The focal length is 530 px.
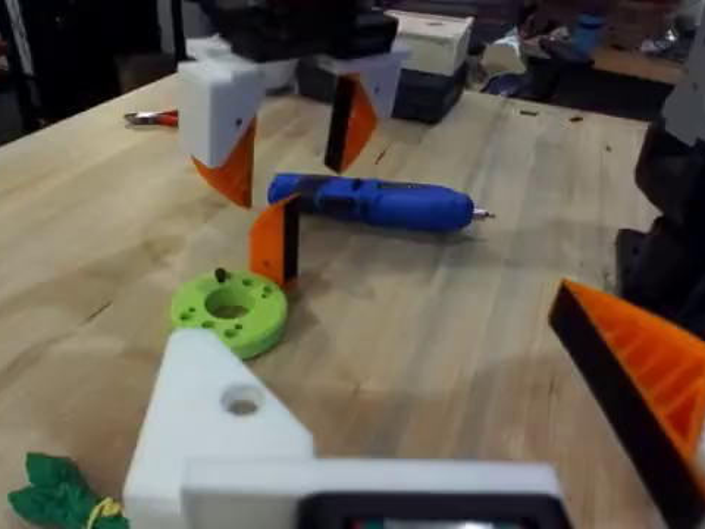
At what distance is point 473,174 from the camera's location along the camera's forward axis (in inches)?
26.29

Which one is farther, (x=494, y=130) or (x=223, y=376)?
(x=494, y=130)

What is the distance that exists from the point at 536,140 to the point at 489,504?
2.416ft

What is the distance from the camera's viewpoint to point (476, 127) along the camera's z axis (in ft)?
2.620

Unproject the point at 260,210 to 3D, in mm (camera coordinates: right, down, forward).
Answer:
(-97, -56, 557)

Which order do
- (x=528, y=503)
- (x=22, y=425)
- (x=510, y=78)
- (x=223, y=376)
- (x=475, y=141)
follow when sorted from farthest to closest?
(x=510, y=78) → (x=475, y=141) → (x=22, y=425) → (x=223, y=376) → (x=528, y=503)

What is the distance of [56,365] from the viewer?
1.183 feet

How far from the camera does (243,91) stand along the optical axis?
0.312m

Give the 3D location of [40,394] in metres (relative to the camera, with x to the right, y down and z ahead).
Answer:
(-0.208, 0.087, 0.340)

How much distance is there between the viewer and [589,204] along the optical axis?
0.628 meters

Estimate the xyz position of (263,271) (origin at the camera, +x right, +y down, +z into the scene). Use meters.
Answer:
(-0.075, 0.006, 0.442)

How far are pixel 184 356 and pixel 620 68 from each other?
170.6 centimetres

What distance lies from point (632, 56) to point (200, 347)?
69.10 inches

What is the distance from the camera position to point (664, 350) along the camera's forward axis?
6.27 inches

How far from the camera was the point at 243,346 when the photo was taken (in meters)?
0.370

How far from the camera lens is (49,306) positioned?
40.8cm

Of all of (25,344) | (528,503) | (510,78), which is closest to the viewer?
(528,503)

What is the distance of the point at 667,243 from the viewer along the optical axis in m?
0.430

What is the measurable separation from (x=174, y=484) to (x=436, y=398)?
0.286m

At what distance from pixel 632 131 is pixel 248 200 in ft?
2.243

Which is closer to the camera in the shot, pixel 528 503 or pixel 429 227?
pixel 528 503

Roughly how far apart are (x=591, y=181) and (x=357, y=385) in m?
0.456

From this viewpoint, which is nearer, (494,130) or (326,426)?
(326,426)
